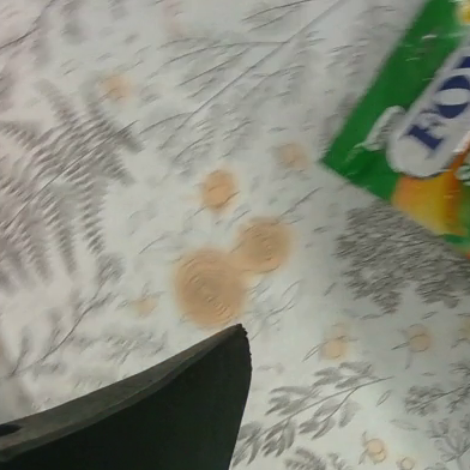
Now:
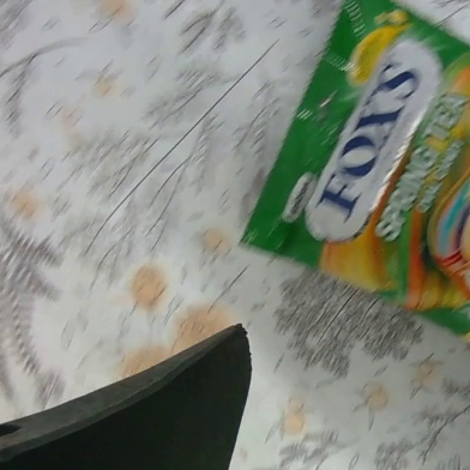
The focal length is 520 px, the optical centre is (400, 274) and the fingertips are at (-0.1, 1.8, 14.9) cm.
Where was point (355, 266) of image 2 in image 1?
[427, 206]
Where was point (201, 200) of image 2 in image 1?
[285, 113]
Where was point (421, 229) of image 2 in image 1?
out of view
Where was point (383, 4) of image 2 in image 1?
out of view
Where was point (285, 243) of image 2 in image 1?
[362, 171]
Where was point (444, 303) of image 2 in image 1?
out of view
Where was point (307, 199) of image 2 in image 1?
[392, 131]
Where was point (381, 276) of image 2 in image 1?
[451, 221]
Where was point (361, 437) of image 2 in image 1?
[396, 374]
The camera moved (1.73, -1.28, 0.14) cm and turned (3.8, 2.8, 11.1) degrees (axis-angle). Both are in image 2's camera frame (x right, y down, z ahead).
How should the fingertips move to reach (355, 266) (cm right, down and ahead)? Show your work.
Same point in image 1: (427, 206)
Lens distortion: small
With the camera's turn undone = (427, 206) rotated by (-3.8, -2.8, -11.1) degrees = (391, 239)
Parallax in x = 391 - 355 = 36 px
Pixels from centre = 391 - 400 = -9 px
Depth = (focal length · move right - pixels from centre · move ahead) / parallax = (520 · 1.73 - (-9) · 0.14) / 36 = (899.6 - (-1.26)) / 36 = 900.86 / 36 = 25.0 cm
Right of the camera = (x - centre x) · depth / focal length = (355 - 400) · 25.0 / 520 = -2.2 cm
Down from the camera = (y - centre y) · depth / focal length = (266 - 274) · 25.0 / 520 = -0.4 cm
Offset = (right, down, depth) - fingertips = (-2.2, -0.4, 25.0) - (-0.1, 1.8, 14.9) = (-2.1, -2.2, 10.1) cm
Between the fingers? no
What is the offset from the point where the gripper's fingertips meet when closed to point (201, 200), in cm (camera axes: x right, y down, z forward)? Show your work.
Same point in image 1: (285, 113)
Lens distortion: small
With the camera's turn undone = (285, 113) rotated by (-3.8, -2.8, -11.1) degrees = (235, 175)
Parallax in x = 235 - 201 = 34 px
Pixels from centre = 235 - 400 = -165 px
Depth = (focal length · move right - pixels from centre · move ahead) / parallax = (520 · 1.73 - (-165) · 0.14) / 34 = (899.6 - (-23.1)) / 34 = 922.7 / 34 = 27.1 cm
Right of the camera = (x - centre x) · depth / focal length = (201 - 400) · 27.1 / 520 = -10.4 cm
Down from the camera = (y - centre y) · depth / focal length = (200 - 274) · 27.1 / 520 = -3.9 cm
Offset = (right, down, depth) - fingertips = (-10.4, -3.9, 27.1) - (-0.1, 1.8, 14.9) = (-10.3, -5.7, 12.2) cm
Between the fingers? no
